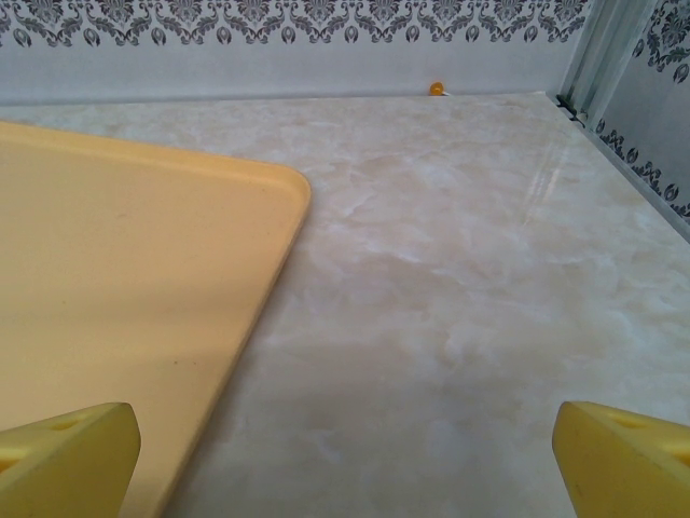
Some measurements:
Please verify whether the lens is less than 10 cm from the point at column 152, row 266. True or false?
False
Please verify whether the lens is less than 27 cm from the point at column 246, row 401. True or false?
True
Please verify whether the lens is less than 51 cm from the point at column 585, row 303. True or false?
True
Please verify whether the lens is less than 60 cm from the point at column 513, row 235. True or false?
True
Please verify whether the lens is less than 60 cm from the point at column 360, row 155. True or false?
True
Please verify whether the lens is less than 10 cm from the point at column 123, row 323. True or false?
False
